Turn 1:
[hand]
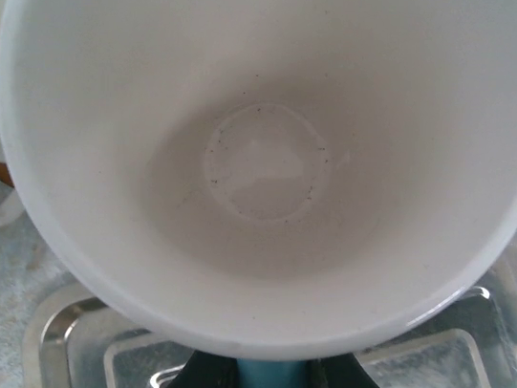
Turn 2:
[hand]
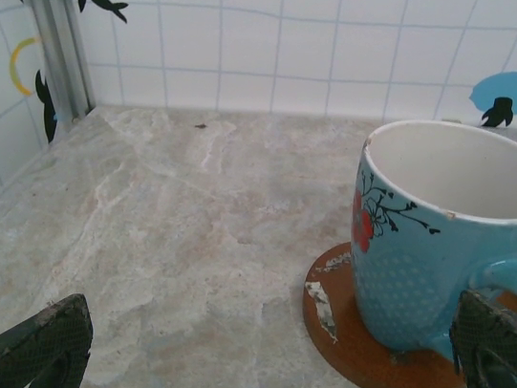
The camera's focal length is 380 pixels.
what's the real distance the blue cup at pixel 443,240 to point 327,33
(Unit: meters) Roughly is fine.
0.38 m.
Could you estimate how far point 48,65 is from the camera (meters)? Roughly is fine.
0.45 m.
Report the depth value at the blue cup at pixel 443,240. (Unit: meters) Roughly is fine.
0.14 m.
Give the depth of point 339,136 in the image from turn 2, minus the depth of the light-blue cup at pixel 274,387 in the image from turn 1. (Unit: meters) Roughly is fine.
0.35 m.
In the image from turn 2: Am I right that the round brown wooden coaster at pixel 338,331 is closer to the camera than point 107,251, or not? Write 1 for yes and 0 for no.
1
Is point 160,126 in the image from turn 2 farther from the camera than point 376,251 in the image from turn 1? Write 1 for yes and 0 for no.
1
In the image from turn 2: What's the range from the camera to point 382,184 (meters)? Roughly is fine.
0.15 m.
